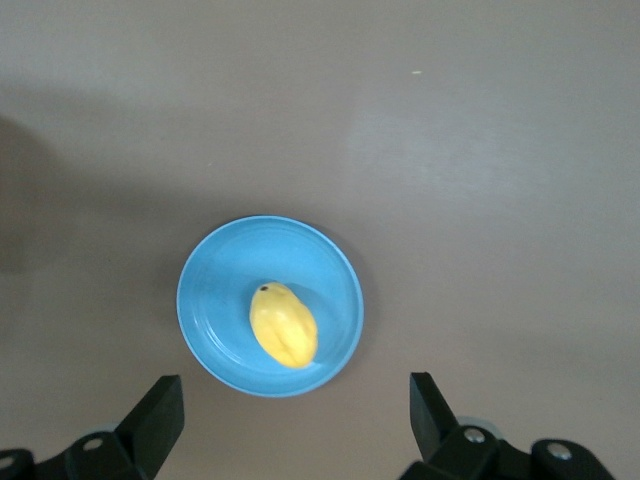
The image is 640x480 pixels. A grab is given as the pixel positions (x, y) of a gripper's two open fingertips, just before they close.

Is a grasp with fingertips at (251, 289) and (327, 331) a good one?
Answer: Yes

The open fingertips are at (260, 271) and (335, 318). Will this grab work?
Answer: No

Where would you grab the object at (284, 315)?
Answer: [[247, 303], [326, 337]]

